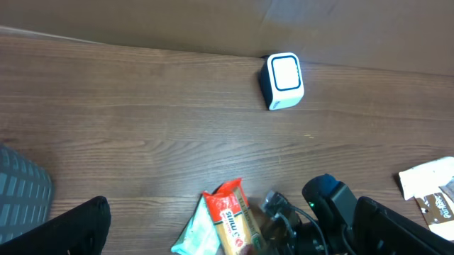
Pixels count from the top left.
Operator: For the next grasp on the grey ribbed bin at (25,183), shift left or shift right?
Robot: From what I can see, left.
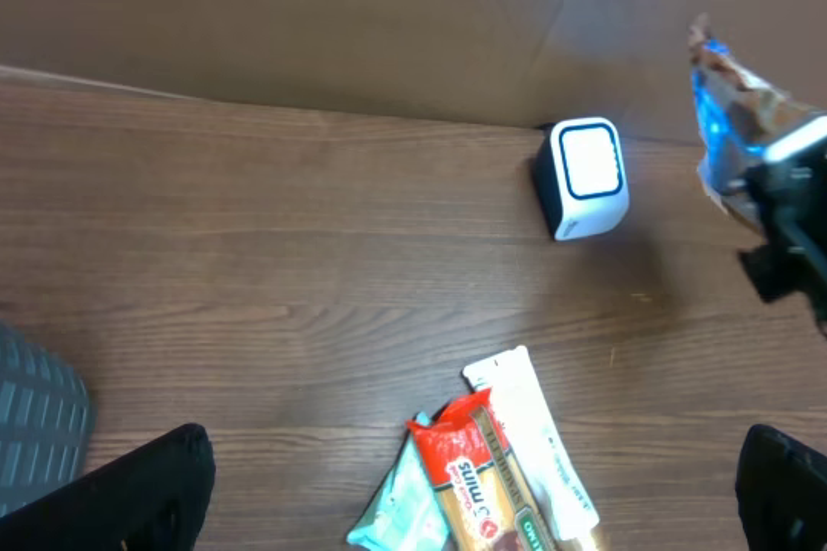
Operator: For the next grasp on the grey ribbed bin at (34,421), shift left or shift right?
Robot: From what I can see, left.
